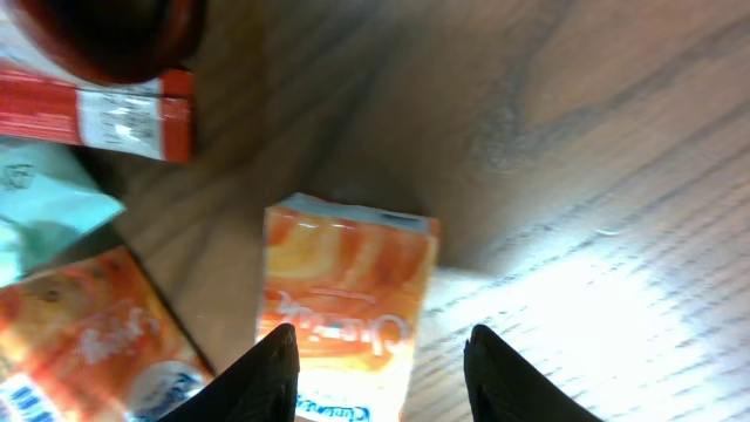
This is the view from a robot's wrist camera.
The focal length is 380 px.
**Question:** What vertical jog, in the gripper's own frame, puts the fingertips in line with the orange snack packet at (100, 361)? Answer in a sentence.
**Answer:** Move the gripper 3.1 cm down.

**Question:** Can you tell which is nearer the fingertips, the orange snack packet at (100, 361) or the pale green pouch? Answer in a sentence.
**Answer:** The orange snack packet is the nearer one.

